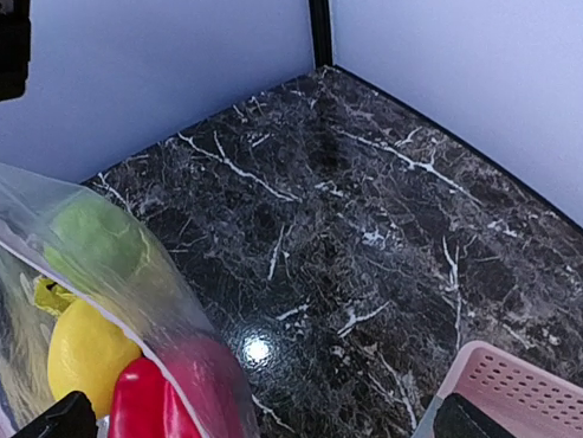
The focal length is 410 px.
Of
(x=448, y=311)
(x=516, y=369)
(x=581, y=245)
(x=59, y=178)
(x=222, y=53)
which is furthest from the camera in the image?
(x=222, y=53)

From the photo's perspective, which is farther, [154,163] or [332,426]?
[154,163]

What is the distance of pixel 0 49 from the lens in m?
0.17

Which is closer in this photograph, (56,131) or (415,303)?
(415,303)

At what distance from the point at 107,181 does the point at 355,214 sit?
416 millimetres

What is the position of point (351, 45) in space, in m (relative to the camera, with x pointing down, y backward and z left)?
(-0.350, -0.766, -0.126)

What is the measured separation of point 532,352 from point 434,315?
0.414 ft

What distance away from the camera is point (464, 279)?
0.46 metres

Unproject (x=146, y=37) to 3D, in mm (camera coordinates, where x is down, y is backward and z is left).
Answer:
(-307, -605, 242)

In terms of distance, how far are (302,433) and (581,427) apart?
28.8 cm

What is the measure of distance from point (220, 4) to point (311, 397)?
640mm

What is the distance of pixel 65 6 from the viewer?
19.43 inches

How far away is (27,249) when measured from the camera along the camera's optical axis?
12.9cm

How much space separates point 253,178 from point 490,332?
1.287ft

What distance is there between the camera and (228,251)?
1.704ft

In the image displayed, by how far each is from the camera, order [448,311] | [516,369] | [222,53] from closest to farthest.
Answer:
[516,369]
[448,311]
[222,53]

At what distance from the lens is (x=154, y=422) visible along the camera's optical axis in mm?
147

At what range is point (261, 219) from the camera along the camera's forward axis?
0.55m

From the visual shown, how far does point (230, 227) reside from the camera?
0.55 m

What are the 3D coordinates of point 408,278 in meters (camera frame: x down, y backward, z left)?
(0.071, -0.467, -0.140)

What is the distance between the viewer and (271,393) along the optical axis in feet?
1.29

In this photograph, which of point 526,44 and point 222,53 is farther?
point 222,53

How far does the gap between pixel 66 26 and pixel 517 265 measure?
730 millimetres
